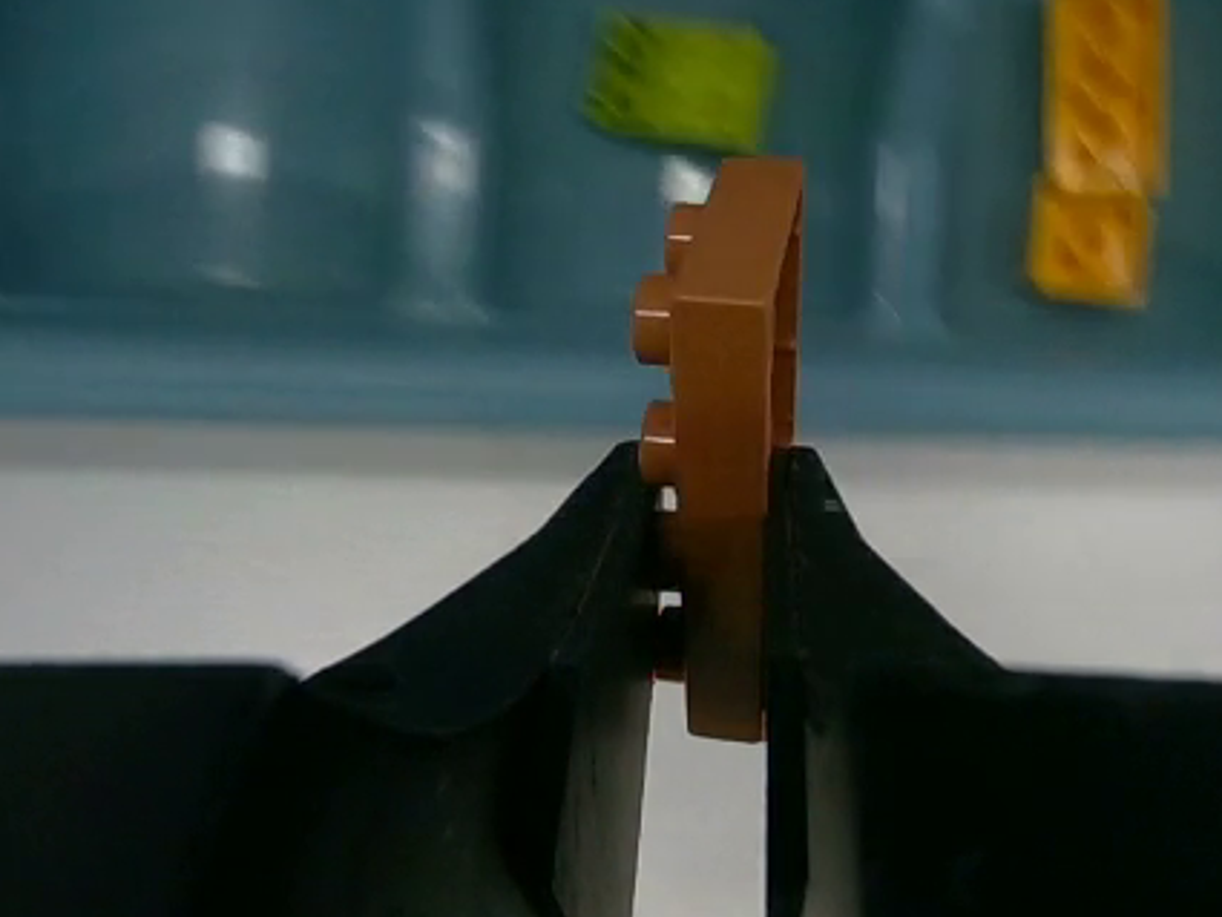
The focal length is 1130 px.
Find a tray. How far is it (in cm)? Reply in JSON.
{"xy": [191, 156], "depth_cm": 30.3}
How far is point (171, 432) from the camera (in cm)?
31.4
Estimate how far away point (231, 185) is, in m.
0.31
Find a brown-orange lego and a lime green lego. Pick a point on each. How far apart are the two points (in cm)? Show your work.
Brown-orange lego: at (714, 320), depth ~ 10.4 cm
Lime green lego: at (677, 81), depth ~ 31.9 cm
Gap in the image plane ~ 7.4 cm
Depth gap = 31.9 - 10.4 = 21.5 cm
Distance = sqrt(gap in the image plane**2 + depth gap**2) = sqrt(7.4**2 + 21.5**2) = 22.7 cm
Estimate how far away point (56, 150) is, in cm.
28.9
